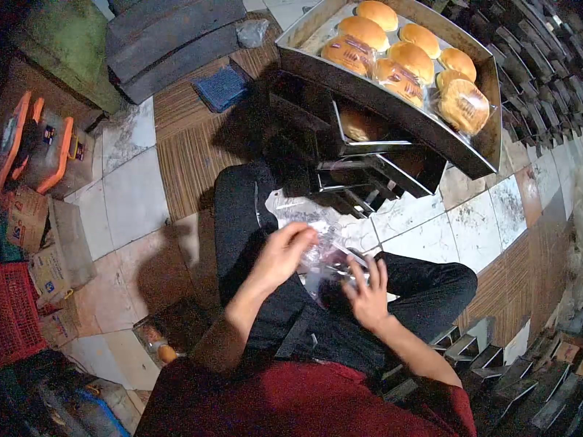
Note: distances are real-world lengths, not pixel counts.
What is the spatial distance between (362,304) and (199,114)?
992mm

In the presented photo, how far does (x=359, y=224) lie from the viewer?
88.1 centimetres

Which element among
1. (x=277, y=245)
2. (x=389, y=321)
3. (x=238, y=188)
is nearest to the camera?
(x=277, y=245)

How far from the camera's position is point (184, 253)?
0.835 m

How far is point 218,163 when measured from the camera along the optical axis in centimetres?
87.2

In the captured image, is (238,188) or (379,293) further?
(238,188)

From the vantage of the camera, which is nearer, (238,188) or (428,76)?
(428,76)

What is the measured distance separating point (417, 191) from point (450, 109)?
202 mm

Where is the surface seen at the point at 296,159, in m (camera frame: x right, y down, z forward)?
(0.018, -0.237, 0.880)

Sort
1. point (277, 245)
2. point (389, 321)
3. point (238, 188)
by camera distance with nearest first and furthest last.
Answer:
point (277, 245) < point (389, 321) < point (238, 188)

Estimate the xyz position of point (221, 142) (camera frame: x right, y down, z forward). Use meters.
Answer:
(-0.298, -0.319, 0.873)

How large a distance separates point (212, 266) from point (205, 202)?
0.850 feet

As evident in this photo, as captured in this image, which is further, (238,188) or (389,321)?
(238,188)

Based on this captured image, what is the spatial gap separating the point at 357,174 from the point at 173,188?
0.742 m

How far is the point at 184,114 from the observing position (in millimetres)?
893

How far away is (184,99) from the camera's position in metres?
0.898

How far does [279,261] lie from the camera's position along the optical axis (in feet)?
0.990

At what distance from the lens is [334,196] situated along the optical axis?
2.829 ft

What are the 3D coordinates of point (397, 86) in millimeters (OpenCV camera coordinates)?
(163, -208, 277)

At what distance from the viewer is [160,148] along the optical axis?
2.882 feet

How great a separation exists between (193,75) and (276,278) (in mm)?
1134

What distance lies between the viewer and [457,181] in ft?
2.867

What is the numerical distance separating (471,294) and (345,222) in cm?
56.0
